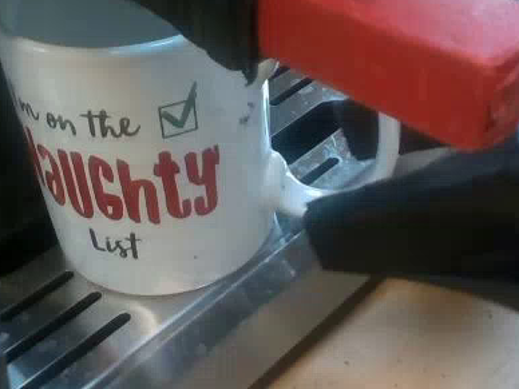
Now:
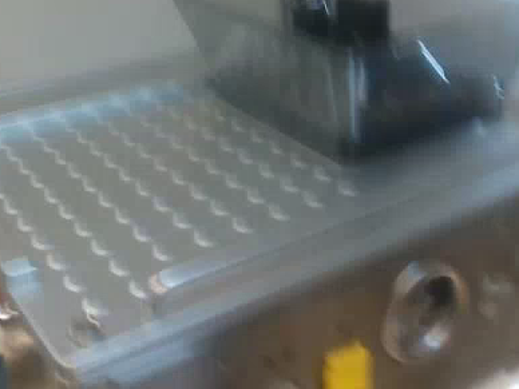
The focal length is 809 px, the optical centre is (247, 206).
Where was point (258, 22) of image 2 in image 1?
out of view
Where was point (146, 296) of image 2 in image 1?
out of view
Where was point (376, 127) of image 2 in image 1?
out of view
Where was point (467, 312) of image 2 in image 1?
out of view
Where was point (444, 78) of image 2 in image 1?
out of view
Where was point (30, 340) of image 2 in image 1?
out of view
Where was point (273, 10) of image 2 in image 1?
out of view
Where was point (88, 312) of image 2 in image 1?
out of view
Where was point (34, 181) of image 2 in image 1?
out of view
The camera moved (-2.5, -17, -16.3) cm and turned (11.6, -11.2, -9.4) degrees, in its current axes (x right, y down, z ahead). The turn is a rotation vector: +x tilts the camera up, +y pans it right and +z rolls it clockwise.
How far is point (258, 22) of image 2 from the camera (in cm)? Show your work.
Same point in image 1: out of view, so can't triangulate
Depth ≈ 40.5 cm
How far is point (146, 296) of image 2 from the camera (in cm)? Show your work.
Same point in image 1: out of view, so can't triangulate
Depth ≈ 28.2 cm
